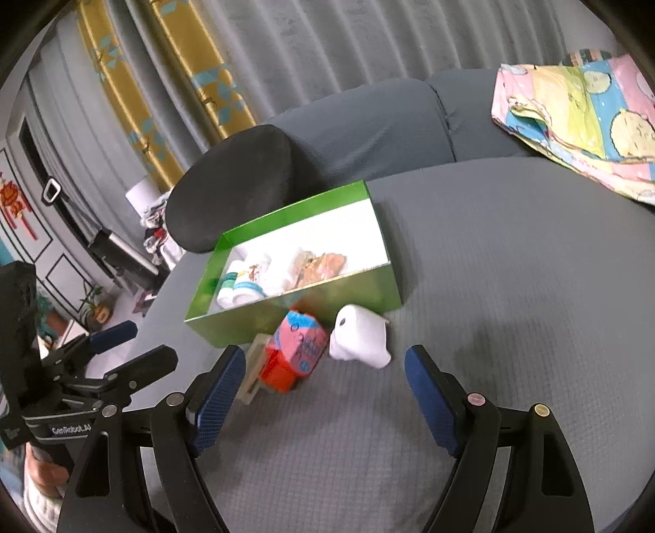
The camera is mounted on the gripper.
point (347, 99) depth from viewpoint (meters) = 0.511
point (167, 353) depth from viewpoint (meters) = 0.133
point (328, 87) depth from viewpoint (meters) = 0.769
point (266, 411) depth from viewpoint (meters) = 0.243
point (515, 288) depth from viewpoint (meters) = 0.228
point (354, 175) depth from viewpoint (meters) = 0.570
